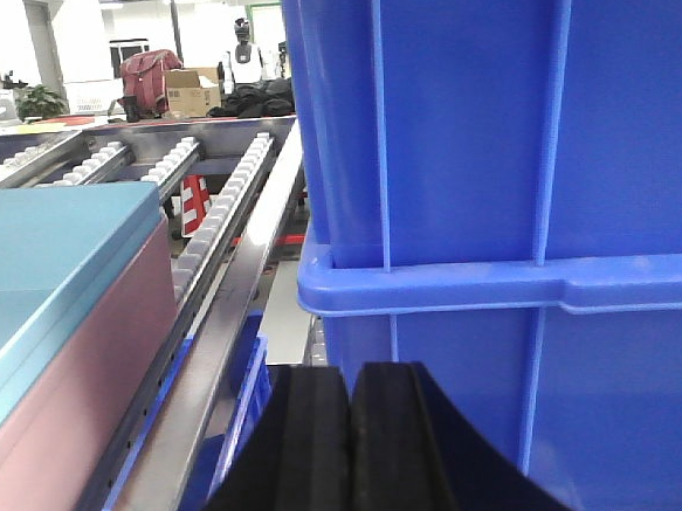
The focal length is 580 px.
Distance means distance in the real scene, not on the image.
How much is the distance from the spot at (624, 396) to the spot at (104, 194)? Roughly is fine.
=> 42 cm
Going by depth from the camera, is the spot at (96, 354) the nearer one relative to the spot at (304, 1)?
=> no
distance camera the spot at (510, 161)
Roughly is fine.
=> 25 cm
